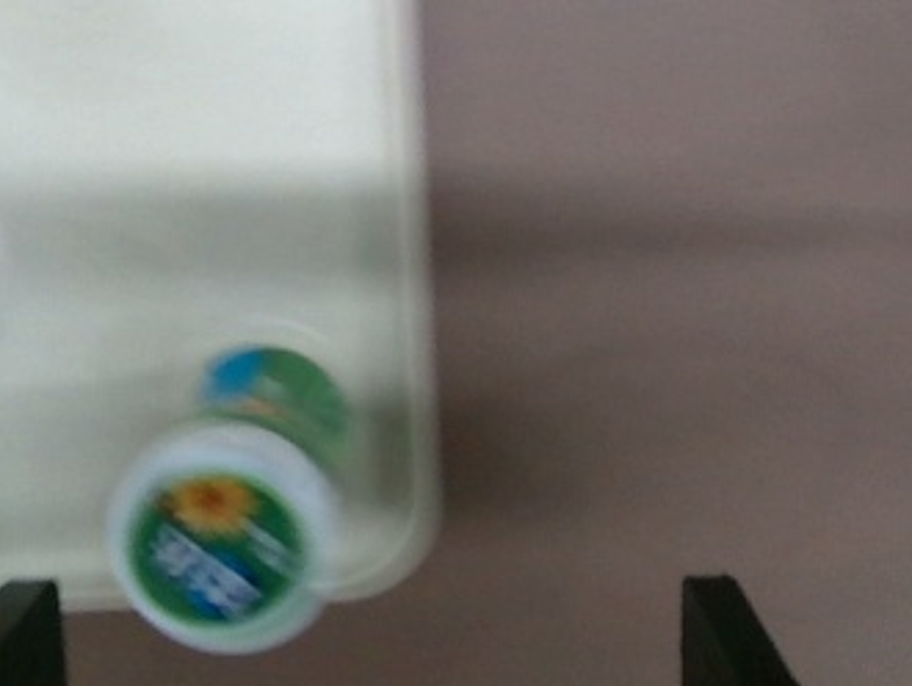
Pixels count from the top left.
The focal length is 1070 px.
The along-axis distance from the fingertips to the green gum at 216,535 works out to 3.8 in.
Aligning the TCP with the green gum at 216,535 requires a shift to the left.
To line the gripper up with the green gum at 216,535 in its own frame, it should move 1.8 in left and 1.3 in down.
